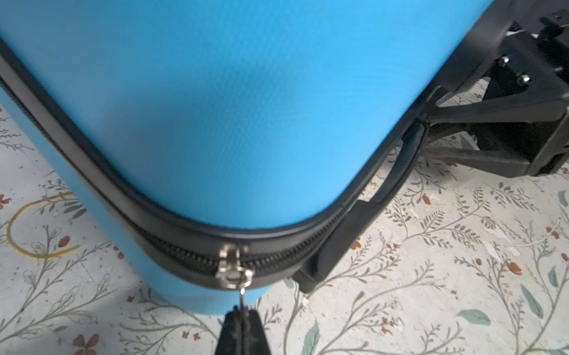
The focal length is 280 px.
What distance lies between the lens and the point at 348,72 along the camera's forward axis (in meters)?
0.06

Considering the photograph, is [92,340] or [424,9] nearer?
[424,9]

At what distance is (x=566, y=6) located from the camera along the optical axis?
22.47 inches

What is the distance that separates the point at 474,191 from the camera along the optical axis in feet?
1.08

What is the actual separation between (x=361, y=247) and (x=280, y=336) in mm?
96

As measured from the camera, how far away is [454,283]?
9.70 inches

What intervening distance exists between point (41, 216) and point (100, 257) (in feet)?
0.17

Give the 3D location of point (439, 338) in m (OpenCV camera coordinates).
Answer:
(0.102, 0.102, 0.215)

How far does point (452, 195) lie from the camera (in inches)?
12.32

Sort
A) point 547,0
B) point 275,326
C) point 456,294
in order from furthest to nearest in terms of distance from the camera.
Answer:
point 547,0 → point 456,294 → point 275,326

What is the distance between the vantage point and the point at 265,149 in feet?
0.19

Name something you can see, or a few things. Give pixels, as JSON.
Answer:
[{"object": "zipper slider", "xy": [232, 271]}, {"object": "black side handle", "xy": [399, 171]}]

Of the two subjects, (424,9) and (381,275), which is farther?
(381,275)

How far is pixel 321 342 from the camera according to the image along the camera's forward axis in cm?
18.6

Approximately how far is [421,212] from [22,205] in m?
0.33

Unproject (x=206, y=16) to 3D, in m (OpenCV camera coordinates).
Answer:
(-0.013, -0.024, 0.043)

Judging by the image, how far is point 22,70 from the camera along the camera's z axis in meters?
0.08

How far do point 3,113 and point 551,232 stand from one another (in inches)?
20.41
